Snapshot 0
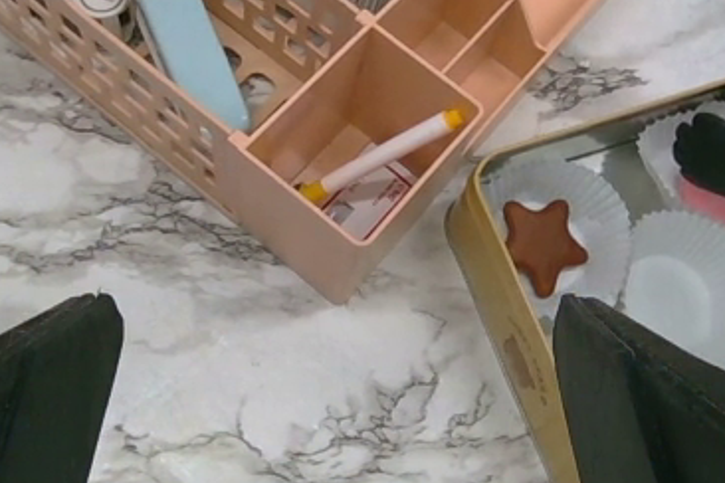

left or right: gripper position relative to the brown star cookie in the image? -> left
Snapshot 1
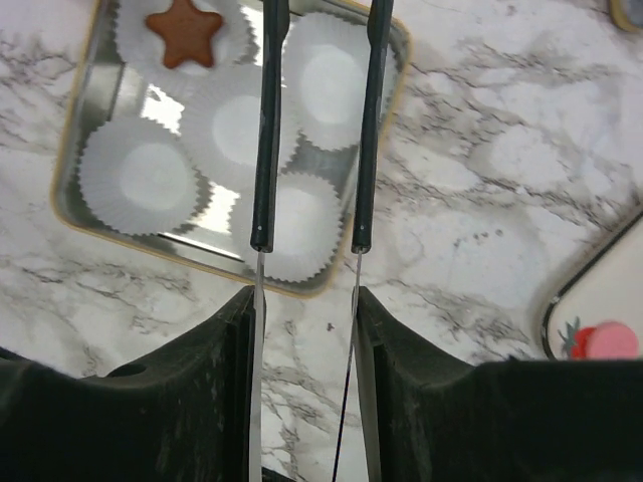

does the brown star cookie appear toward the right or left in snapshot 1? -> left
